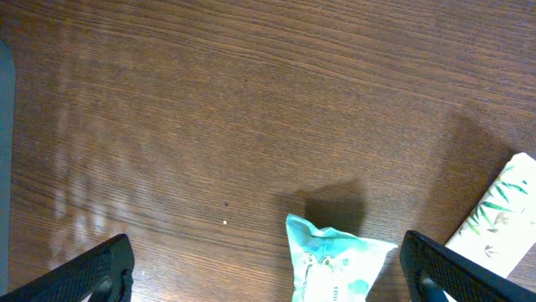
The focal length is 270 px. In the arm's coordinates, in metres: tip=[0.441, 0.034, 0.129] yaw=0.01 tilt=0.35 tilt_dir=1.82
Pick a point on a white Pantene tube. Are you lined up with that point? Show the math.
White Pantene tube: at (494, 238)
Going straight down, the gripper lands at: (281, 173)
Error right in the picture ≈ 0.147 m
Error up in the picture ≈ -0.034 m
Picture right, in the arm's axes = (cos(yaw), sin(yaw)) = (cos(0.01), sin(0.01)) = (1.000, 0.010)
Picture up, in the arm's axes = (-sin(yaw), cos(yaw)) = (-0.010, 1.000)
Move = error right × picture right + error up × picture up = 0.147 × (1.000, 0.010) + (-0.034) × (-0.010, 1.000) = (0.147, -0.033) m
Target = tip + move = (0.441, 0.034) + (0.147, -0.033) = (0.588, 0.001) m
Length of the move = √(0.147² + (-0.033)²) = 0.151 m
Lined up (within 0.02 m)? 0.151 ≥ 0.02, so no
